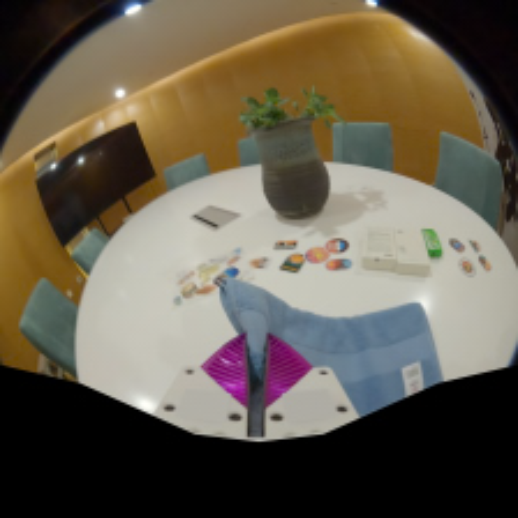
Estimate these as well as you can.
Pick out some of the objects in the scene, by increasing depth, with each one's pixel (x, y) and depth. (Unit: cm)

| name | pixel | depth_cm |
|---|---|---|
| white box | [410, 243] | 33.6 |
| white box | [380, 253] | 34.7 |
| round sticker | [338, 264] | 40.1 |
| round sticker | [315, 255] | 44.6 |
| round sticker | [334, 246] | 45.0 |
| potted plant | [297, 183] | 50.2 |
| gray notebook | [213, 218] | 80.0 |
| teal chair | [361, 144] | 109.8 |
| teal chair | [248, 151] | 167.7 |
| teal chair | [195, 167] | 185.9 |

